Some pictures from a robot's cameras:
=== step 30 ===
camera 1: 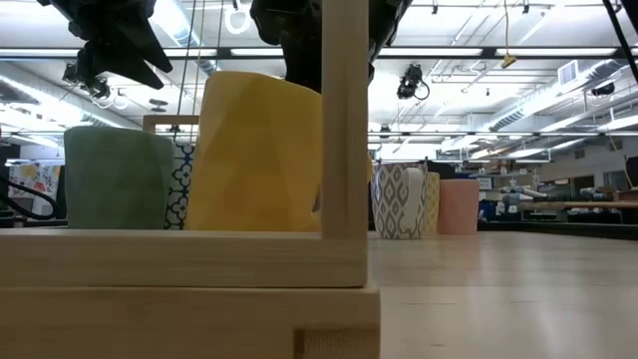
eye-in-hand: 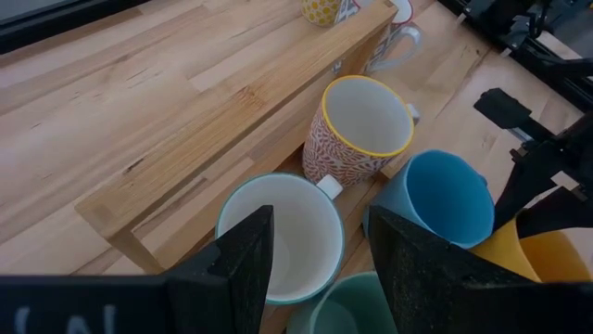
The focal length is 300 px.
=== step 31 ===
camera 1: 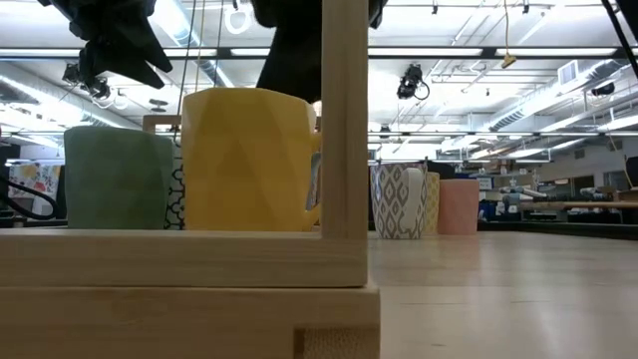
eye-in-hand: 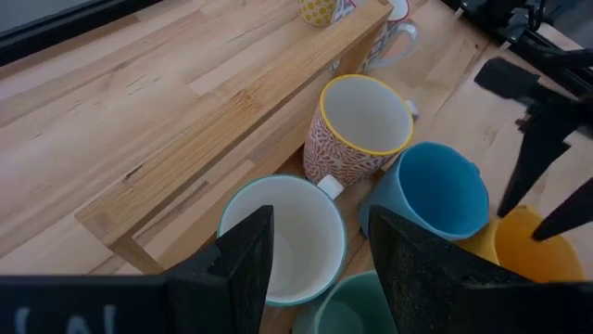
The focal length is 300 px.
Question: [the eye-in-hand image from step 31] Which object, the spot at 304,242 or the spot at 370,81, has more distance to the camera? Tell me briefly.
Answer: It's the spot at 370,81.

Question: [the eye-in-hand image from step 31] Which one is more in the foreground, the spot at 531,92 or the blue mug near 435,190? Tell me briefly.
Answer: The spot at 531,92 is in front.

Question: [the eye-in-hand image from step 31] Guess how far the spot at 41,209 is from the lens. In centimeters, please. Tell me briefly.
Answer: I'd estimate 26.2 cm.

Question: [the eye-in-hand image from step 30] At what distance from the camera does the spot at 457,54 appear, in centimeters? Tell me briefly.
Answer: The camera is 54.0 cm from the spot at 457,54.

